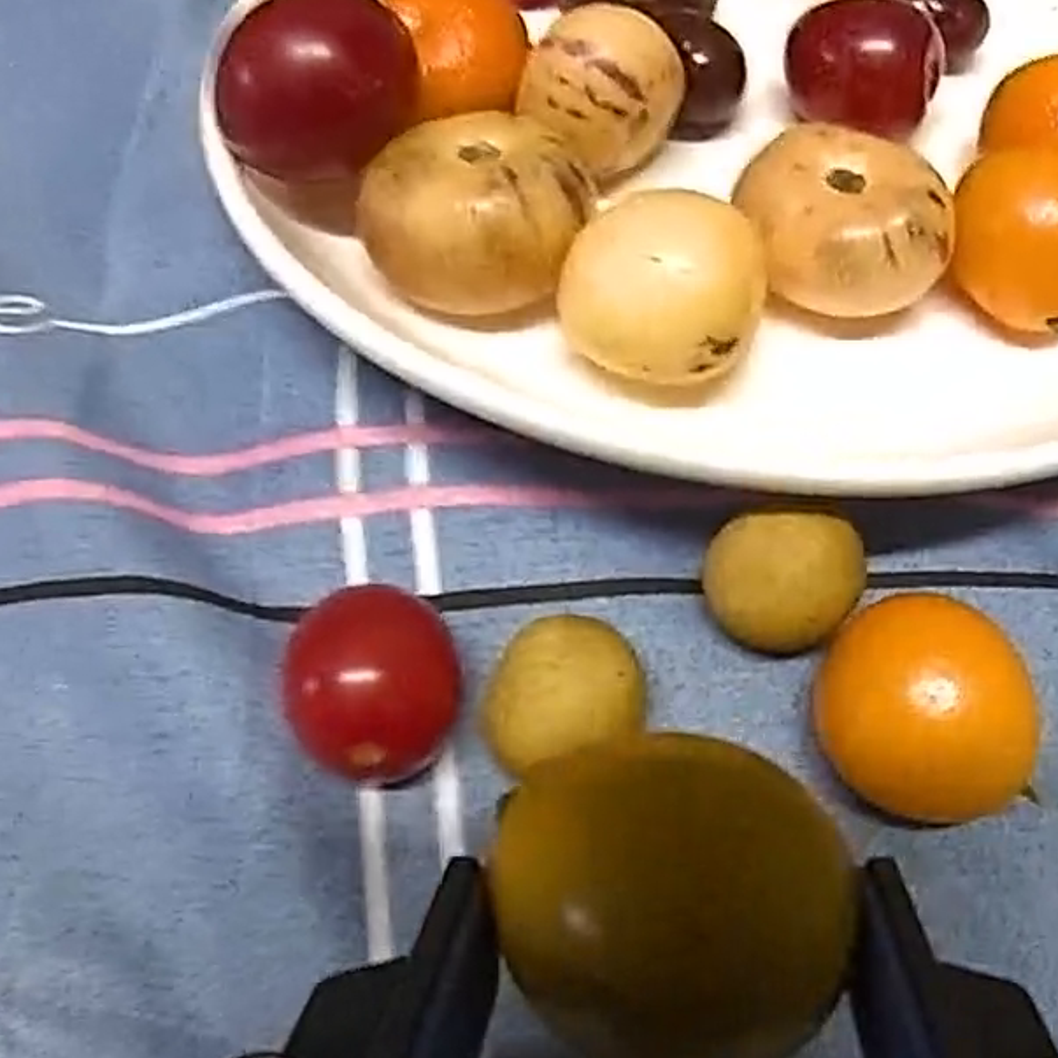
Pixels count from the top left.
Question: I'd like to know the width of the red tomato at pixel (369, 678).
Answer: 2.9 centimeters.

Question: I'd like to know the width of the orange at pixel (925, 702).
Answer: 3.6 centimeters.

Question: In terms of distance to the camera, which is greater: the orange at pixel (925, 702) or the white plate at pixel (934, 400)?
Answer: The white plate.

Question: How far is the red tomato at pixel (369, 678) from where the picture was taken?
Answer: 16.0 centimeters.

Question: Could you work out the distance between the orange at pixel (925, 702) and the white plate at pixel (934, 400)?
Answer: 7.7 centimeters.

